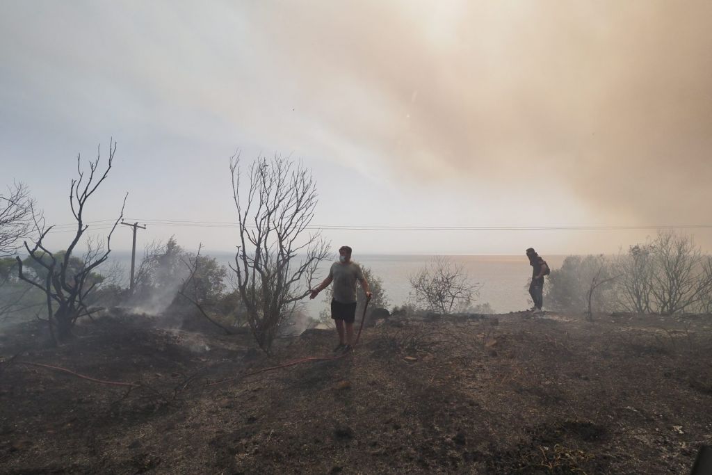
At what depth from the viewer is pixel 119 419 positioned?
4.00m

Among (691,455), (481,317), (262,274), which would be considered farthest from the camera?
(481,317)

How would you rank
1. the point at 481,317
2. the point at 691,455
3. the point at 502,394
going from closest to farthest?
the point at 691,455, the point at 502,394, the point at 481,317

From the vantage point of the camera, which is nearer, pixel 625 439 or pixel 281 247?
pixel 625 439

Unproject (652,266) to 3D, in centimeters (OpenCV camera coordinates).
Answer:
(1510, 145, 1736)

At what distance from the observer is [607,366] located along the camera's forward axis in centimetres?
474

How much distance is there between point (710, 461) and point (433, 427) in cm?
262

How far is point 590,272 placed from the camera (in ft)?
92.3

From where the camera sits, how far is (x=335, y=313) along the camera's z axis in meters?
5.62

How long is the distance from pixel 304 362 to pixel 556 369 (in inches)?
145

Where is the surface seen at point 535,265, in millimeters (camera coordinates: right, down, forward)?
(4728, 732, 8969)

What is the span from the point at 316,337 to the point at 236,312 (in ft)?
25.0

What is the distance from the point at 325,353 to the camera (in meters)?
5.86

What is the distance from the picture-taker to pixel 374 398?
13.5ft

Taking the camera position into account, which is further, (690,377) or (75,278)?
(75,278)

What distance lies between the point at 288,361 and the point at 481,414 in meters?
3.23

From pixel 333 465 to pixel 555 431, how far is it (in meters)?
2.13

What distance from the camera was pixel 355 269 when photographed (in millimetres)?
5551

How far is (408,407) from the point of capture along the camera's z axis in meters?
3.85

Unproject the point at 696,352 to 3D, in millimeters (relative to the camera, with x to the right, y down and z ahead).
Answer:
(5112, 1723, 5121)

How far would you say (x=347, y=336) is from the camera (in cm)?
570

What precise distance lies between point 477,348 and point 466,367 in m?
0.90

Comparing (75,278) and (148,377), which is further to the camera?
(75,278)
